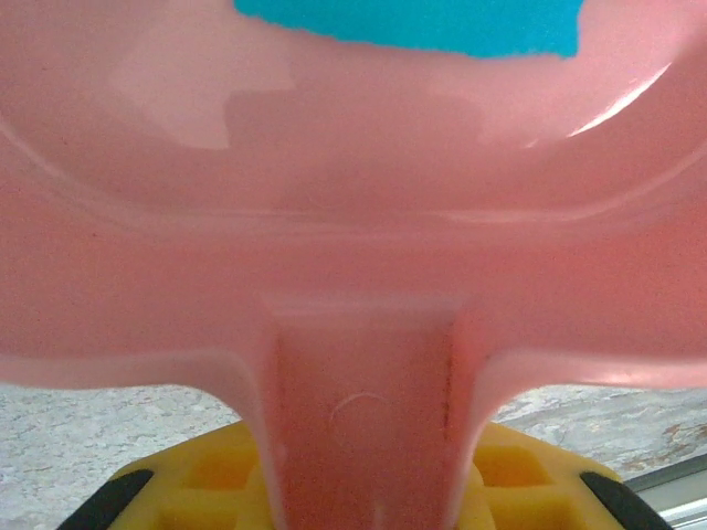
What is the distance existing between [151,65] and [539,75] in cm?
6.2

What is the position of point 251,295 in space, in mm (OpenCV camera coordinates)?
(-14, 4, 56)

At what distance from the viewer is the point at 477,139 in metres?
0.074

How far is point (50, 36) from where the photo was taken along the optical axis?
2.54 inches

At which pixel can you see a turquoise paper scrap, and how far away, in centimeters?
(409,22), 6.6 centimeters

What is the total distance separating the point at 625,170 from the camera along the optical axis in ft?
0.242

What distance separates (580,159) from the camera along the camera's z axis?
0.075m

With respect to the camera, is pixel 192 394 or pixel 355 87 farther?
pixel 192 394

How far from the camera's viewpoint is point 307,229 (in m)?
0.072

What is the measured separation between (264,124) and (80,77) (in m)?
0.029

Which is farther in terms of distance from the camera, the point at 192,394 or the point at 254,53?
the point at 192,394

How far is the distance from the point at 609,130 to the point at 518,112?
16 mm

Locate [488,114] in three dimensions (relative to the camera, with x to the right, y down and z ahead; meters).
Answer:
(0.022, -0.025, 0.073)

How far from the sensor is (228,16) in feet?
0.213

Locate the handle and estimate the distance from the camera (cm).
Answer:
(365, 410), 5.5 cm

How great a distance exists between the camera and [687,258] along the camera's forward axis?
62mm

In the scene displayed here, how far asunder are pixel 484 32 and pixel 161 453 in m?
0.085

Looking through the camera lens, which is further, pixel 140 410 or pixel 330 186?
pixel 140 410

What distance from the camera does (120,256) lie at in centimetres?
6.3
